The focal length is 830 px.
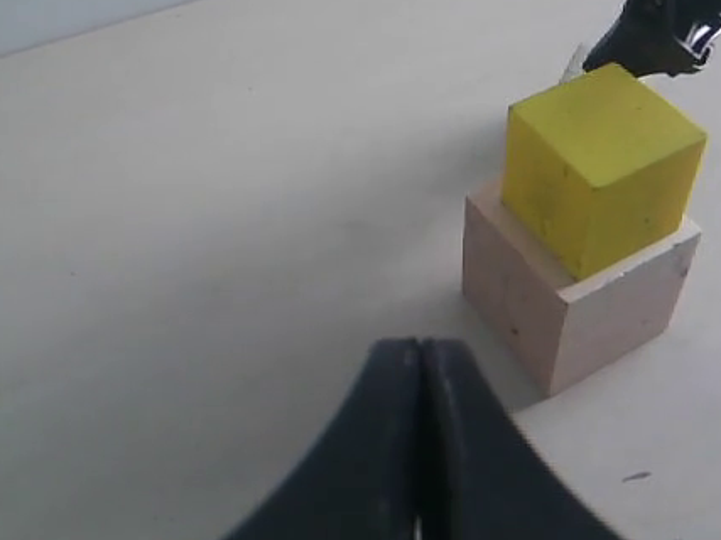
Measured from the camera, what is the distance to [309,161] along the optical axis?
20.99 inches

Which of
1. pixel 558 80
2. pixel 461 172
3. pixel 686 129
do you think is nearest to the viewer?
pixel 686 129

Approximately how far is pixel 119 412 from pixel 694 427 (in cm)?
27.9

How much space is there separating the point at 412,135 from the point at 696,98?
200mm

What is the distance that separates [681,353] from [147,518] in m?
0.270

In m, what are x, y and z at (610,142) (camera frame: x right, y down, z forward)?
(0.101, -0.051, 0.328)

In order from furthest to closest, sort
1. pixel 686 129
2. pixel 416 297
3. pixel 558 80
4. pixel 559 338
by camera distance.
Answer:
pixel 558 80, pixel 416 297, pixel 559 338, pixel 686 129

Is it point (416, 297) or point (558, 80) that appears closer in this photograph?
point (416, 297)

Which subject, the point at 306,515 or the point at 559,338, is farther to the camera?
the point at 559,338

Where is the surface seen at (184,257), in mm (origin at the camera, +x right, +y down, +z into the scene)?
(-100, -8, 487)

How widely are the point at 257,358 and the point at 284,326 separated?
2.3 centimetres

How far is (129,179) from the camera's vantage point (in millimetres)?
530

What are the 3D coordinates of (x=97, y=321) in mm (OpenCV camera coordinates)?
(-140, 26, 462)

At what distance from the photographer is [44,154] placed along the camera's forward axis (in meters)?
0.548

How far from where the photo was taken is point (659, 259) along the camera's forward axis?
1.218 ft

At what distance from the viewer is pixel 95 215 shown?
0.512m

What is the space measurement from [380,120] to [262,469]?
25.2 cm

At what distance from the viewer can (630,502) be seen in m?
0.383

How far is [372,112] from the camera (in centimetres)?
56.0

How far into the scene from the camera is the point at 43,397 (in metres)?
0.435

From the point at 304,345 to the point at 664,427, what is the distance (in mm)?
184

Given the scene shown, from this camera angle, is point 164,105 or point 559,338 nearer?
point 559,338

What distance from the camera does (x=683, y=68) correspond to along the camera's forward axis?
0.402 m
